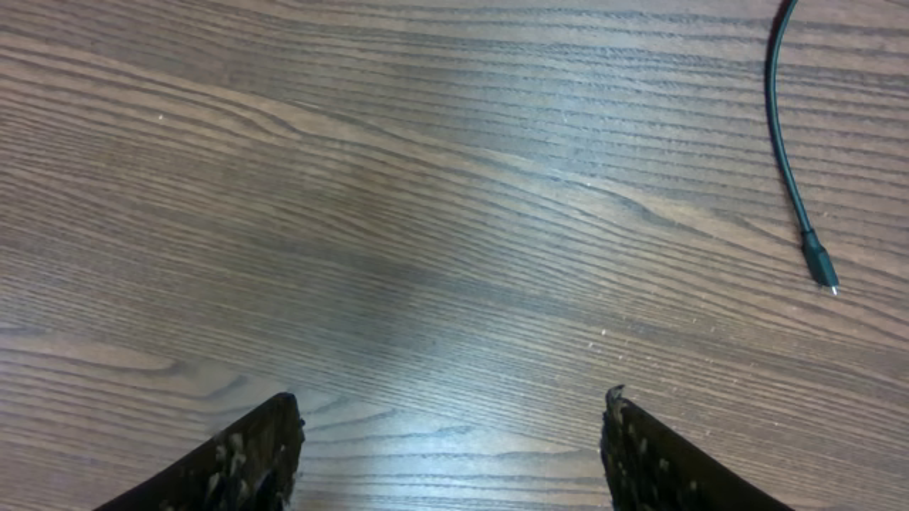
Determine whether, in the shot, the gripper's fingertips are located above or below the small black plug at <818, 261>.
Below

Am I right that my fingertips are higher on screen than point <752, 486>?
Yes

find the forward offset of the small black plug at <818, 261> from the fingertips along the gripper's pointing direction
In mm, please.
163 mm

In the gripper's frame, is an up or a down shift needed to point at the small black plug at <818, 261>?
Down

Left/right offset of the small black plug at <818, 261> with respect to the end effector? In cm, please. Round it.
Right by 21 cm

